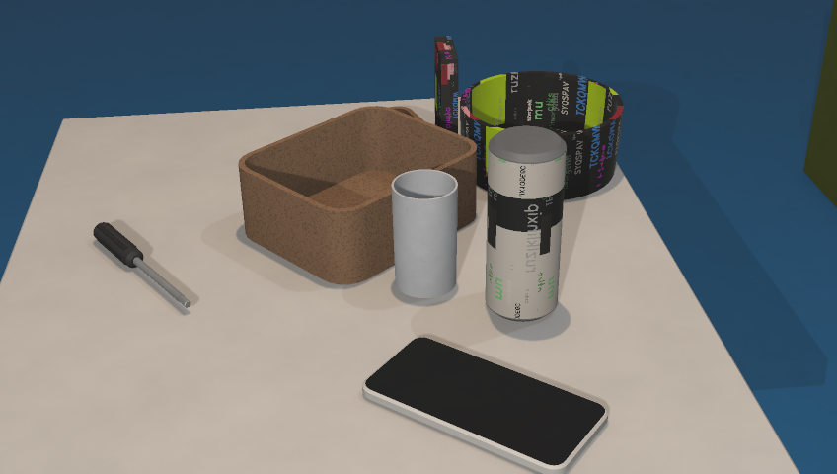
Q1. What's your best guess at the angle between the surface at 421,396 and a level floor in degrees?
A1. 0 deg

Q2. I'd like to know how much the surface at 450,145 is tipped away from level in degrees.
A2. 90 deg

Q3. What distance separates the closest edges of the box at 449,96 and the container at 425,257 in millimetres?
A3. 202 mm

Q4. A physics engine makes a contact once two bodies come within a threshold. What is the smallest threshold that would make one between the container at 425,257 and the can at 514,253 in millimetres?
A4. 27 mm

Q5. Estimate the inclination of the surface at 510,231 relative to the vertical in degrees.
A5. 0 deg

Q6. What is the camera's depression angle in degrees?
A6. 30 deg

